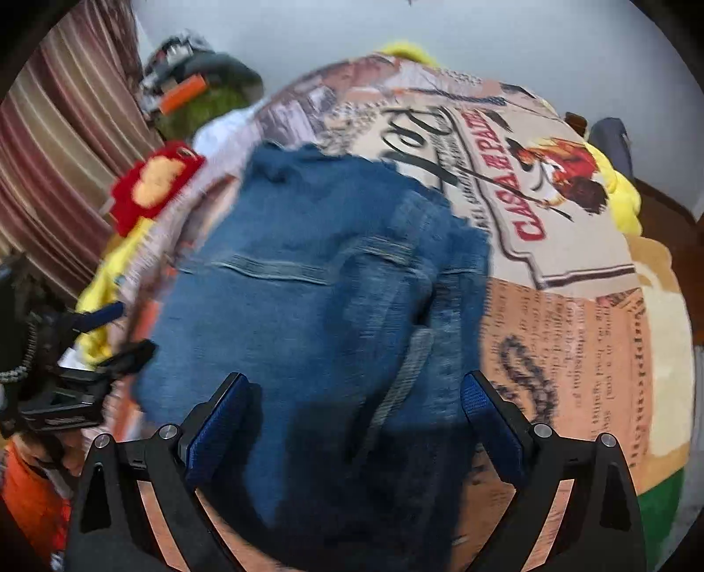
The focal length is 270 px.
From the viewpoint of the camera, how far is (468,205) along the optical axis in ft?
0.77

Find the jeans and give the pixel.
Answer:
(317, 299)

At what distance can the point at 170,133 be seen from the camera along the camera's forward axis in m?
1.17

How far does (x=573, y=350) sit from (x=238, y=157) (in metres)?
0.63

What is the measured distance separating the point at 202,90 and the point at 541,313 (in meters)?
1.76

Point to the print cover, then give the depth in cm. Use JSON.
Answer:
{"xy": [572, 308], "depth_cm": 17.6}

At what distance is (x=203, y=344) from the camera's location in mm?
146

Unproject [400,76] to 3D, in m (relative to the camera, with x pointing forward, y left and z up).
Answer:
(0.442, -0.100, 0.483)

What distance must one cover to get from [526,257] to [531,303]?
4.4 centimetres

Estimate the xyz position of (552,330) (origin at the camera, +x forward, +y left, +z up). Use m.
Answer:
(0.177, -0.162, -0.027)

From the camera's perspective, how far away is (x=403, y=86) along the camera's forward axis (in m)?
0.43

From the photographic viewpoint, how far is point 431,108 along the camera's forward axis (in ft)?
1.04

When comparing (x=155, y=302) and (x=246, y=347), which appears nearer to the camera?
(x=246, y=347)

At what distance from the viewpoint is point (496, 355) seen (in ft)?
0.59

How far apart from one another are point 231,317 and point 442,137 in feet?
0.98

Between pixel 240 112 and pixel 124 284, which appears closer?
pixel 124 284

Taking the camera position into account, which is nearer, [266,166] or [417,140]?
[266,166]

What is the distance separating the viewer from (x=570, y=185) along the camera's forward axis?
0.24 metres

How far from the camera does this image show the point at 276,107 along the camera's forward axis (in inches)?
19.83
